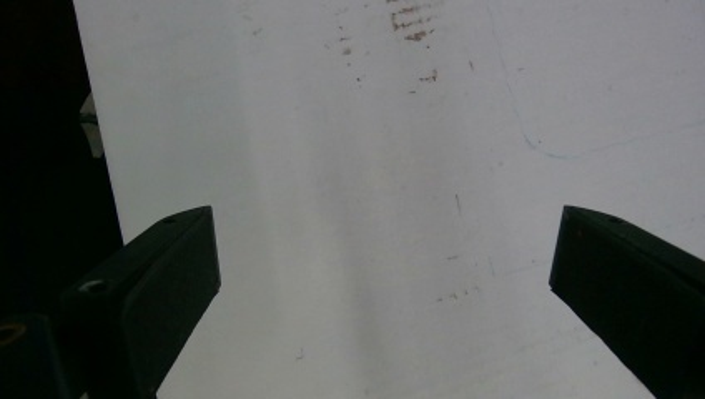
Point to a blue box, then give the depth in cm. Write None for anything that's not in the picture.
None

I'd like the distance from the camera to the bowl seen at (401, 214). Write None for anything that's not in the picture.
None

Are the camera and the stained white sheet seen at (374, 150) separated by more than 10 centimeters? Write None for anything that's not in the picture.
yes

